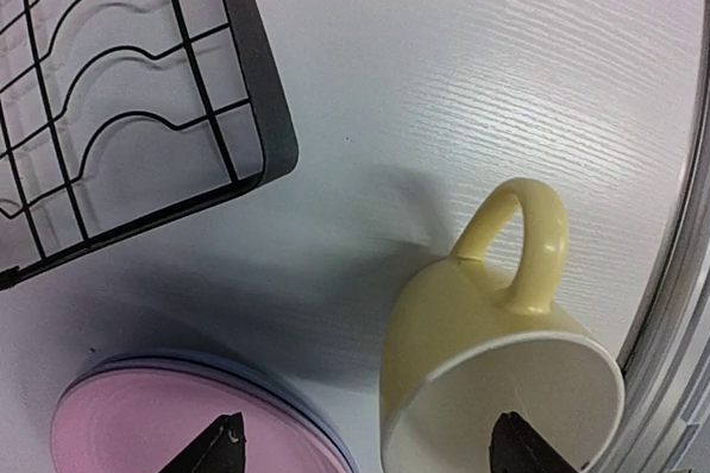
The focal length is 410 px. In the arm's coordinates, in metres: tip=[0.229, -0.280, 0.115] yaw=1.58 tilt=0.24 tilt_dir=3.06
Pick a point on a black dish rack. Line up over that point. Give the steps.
Black dish rack: pixel (183, 100)
Where the gripper would land: (363, 292)
Gap right in the image ≈ -0.088 m
Gap up in the image ≈ 0.099 m
Image right, in the arm's axes = (cos(yaw), sin(yaw)) = (cos(1.58), sin(1.58)) = (-0.009, 1.000)
Image up, in the arm's axes = (-sin(yaw), cos(yaw)) = (-1.000, -0.009)
Move = gap right * image right + gap up * image up = -0.088 * (-0.009, 1.000) + 0.099 * (-1.000, -0.009) = (-0.098, -0.089) m
Goal = tip + move = (0.229, -0.280) + (-0.098, -0.089) = (0.131, -0.369) m
Distance to move = sqrt((-0.098)^2 + (-0.089)^2) = 0.132 m
Lined up before the move (within 0.02 m)? 0.132 >= 0.02, so no
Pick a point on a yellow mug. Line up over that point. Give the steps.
Yellow mug: pixel (482, 345)
Where the gripper would land: (363, 292)
Gap right in the image ≈ 0.029 m
Gap up in the image ≈ 0.022 m, after correcting for the viewing angle (in raw pixels, the point is below the landing spot)
Image right, in the arm's axes = (cos(yaw), sin(yaw)) = (cos(1.58), sin(1.58)) = (-0.009, 1.000)
Image up, in the arm's axes = (-sin(yaw), cos(yaw)) = (-1.000, -0.009)
Move = gap right * image right + gap up * image up = 0.029 * (-0.009, 1.000) + 0.022 * (-1.000, -0.009) = (-0.022, 0.029) m
Goal = tip + move = (0.229, -0.280) + (-0.022, 0.029) = (0.207, -0.251) m
Distance to move = sqrt((-0.022)^2 + 0.029^2) = 0.036 m
Lined up before the move (within 0.02 m)? 0.036 >= 0.02, so no
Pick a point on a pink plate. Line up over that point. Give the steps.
Pink plate: pixel (123, 422)
Where the gripper would land: (363, 292)
Gap right in the image ≈ -0.149 m
Gap up in the image ≈ -0.083 m
Image right, in the arm's axes = (cos(yaw), sin(yaw)) = (cos(1.58), sin(1.58)) = (-0.009, 1.000)
Image up, in the arm's axes = (-sin(yaw), cos(yaw)) = (-1.000, -0.009)
Move = gap right * image right + gap up * image up = -0.149 * (-0.009, 1.000) + (-0.083) * (-1.000, -0.009) = (0.084, -0.148) m
Goal = tip + move = (0.229, -0.280) + (0.084, -0.148) = (0.313, -0.428) m
Distance to move = sqrt(0.084^2 + (-0.148)^2) = 0.170 m
Lined up before the move (within 0.02 m)? 0.170 >= 0.02, so no
